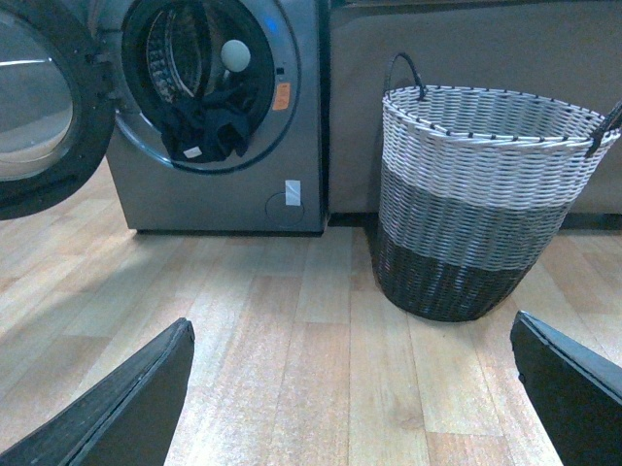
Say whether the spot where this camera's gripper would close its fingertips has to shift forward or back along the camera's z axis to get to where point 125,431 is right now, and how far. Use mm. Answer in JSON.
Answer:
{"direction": "back", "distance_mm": 28}

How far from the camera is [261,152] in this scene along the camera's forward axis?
1044 mm

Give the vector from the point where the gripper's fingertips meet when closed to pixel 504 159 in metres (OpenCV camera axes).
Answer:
(0.315, -0.153, 0.542)

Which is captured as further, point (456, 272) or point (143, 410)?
point (456, 272)

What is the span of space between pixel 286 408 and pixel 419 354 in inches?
11.65

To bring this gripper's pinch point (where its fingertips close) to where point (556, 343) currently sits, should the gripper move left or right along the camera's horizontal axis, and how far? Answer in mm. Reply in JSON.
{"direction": "right", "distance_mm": 46}

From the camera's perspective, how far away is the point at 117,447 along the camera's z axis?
7.0 cm

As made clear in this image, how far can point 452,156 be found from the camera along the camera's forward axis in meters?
0.68

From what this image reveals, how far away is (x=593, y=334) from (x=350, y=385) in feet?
1.79

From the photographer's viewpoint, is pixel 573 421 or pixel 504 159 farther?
pixel 504 159

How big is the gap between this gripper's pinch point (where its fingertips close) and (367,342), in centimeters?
76.6

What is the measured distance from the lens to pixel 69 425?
0.07 metres

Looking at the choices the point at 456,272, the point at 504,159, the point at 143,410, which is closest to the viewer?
the point at 143,410

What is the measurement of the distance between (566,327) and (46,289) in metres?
1.28

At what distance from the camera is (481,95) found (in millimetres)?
924

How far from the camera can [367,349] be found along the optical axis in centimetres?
81.4

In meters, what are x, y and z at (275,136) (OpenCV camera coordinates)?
(-0.094, -0.265, 1.013)

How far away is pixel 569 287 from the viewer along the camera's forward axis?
3.119 feet

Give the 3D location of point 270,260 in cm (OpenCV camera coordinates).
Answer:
(-11.5, 6.5, 109.6)

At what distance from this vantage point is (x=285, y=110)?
0.98 metres

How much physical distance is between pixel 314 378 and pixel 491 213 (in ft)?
1.49

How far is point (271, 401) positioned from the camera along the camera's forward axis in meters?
0.70

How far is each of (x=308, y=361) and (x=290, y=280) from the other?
0.27 meters

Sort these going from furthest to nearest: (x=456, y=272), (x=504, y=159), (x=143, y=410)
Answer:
(x=456, y=272) > (x=504, y=159) > (x=143, y=410)

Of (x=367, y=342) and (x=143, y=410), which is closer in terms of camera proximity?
(x=143, y=410)

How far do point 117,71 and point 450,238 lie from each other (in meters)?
0.88

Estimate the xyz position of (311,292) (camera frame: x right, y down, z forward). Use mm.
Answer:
(0, 138, 973)
